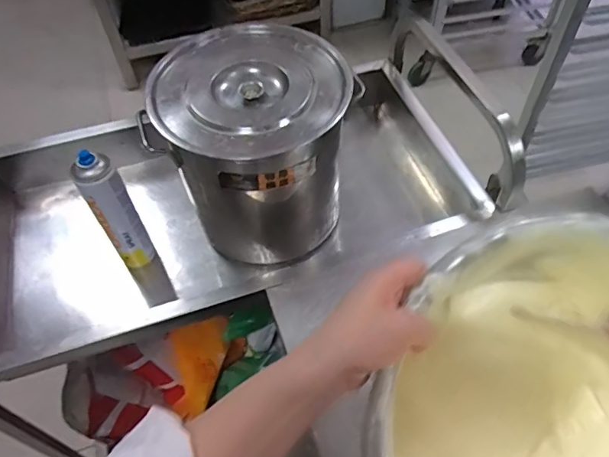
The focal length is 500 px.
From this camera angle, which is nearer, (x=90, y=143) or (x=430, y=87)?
(x=90, y=143)

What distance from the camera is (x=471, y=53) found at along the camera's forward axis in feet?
7.77

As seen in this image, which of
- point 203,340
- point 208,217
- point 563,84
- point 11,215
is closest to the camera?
point 208,217

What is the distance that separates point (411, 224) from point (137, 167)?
62.0cm

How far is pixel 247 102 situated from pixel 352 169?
14.59 inches

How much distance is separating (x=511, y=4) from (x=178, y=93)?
233.4 centimetres

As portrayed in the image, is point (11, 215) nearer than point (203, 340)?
Yes

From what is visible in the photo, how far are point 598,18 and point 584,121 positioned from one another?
1.200 feet

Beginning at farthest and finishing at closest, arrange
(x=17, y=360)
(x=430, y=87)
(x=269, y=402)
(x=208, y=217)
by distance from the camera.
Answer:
(x=430, y=87)
(x=208, y=217)
(x=17, y=360)
(x=269, y=402)

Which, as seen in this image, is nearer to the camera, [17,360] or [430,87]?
[17,360]

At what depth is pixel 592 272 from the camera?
0.47 metres

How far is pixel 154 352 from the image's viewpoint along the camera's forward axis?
1179 millimetres

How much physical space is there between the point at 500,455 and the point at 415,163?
2.313ft

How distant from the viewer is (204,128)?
77.5 centimetres

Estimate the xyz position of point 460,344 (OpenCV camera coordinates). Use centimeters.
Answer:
(14.8, 10.9, 47.1)

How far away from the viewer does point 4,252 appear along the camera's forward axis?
1023 millimetres

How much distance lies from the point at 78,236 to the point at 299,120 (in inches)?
23.94

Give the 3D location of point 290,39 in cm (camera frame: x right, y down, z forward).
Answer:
(-2.3, -32.6, 87.6)

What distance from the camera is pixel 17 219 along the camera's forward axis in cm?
103.8

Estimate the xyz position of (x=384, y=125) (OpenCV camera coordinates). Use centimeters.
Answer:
(18.9, -24.0, 117.9)

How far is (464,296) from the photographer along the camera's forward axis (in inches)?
20.25

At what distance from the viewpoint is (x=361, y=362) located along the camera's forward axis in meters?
0.35

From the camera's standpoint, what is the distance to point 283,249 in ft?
3.08
